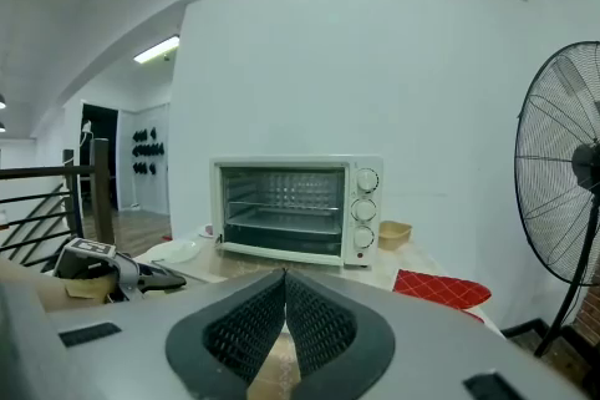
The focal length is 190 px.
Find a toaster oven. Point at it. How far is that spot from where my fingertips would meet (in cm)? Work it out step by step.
Where the fingertips would meet: pixel (277, 267), depth ≈ 10.7 cm
Toaster oven: pixel (290, 208), depth ≈ 65.7 cm
Ahead = object depth − fingertip depth = 65.7 − 10.7 = 55.0 cm
Right of the fingertips ≈ 1.2 cm
Down from the fingertips ≈ 5.4 cm
Distance = √(ahead² + right² + down²) = √(55.0² + 1.2² + 5.4²) = 55.3 cm
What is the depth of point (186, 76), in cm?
91.0
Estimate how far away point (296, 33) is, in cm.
73.8
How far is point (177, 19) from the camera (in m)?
2.09
